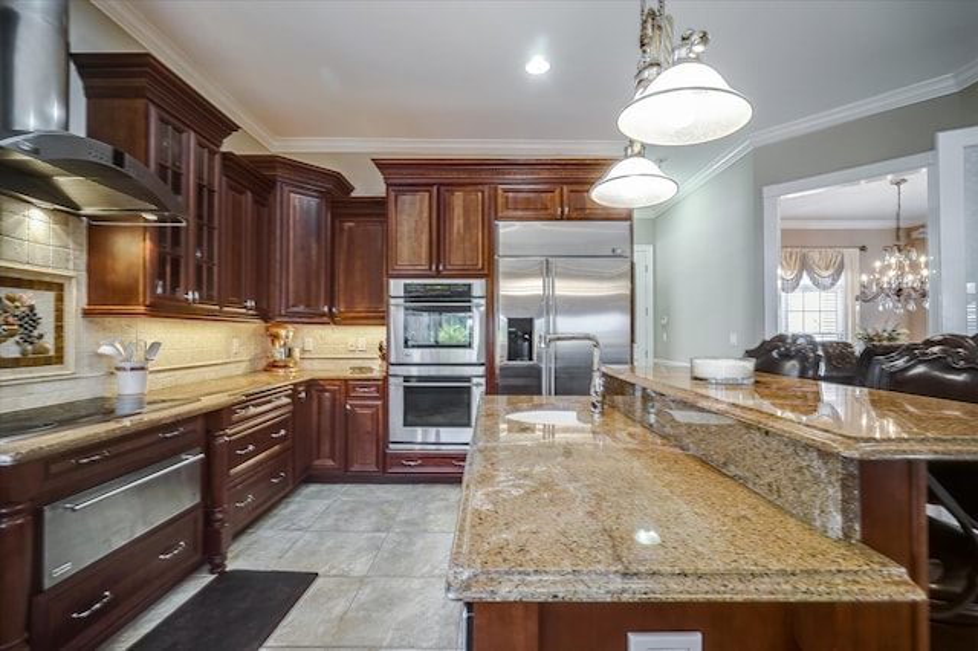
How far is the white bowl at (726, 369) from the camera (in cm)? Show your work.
Endpoints: (690, 371), (755, 371)
Actual span ≈ 22.0 cm
Span in pixels = 755 − 690 = 65 px
Focal length ≈ 440 px
Distance = focal length × actual span ÷ span in pixels = 440 × 22.0 ÷ 65 = 148.9 cm
